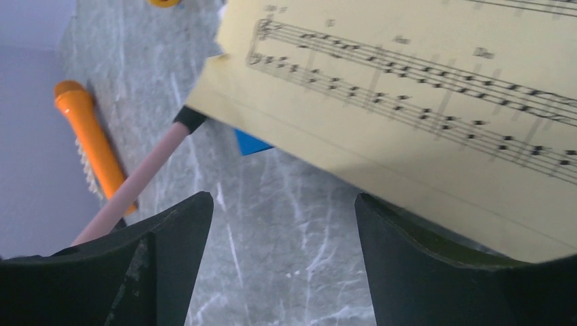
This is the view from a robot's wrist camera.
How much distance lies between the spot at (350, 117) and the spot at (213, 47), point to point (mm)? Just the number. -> 131
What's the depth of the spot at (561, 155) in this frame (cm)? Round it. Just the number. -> 10
